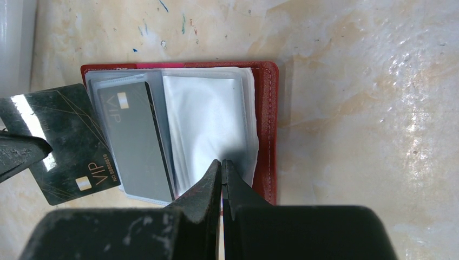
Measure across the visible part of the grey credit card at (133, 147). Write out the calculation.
Actual size ≈ 8.3 cm
Edge pixels: (120, 85), (145, 197)
Apparent size = √((145 - 120)² + (197 - 85)²) = 115 px
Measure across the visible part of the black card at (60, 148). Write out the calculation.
Actual size ≈ 8.3 cm
Edge pixels: (38, 91), (79, 197)
Apparent size = √((79 - 38)² + (197 - 91)²) = 114 px
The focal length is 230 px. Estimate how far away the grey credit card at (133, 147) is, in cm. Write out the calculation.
Depth = focal length · actual size / apparent size = 230 · 8.3 / 115 = 16.6 cm
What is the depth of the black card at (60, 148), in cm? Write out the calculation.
Depth = focal length · actual size / apparent size = 230 · 8.3 / 114 = 16.7 cm
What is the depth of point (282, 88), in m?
0.127
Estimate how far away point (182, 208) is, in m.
0.075
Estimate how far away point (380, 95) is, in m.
0.109
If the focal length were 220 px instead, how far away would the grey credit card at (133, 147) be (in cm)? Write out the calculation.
Depth = focal length · actual size / apparent size = 220 · 8.3 / 115 = 15.9 cm
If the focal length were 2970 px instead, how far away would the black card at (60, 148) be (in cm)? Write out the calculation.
Depth = focal length · actual size / apparent size = 2970 · 8.3 / 114 = 216.2 cm
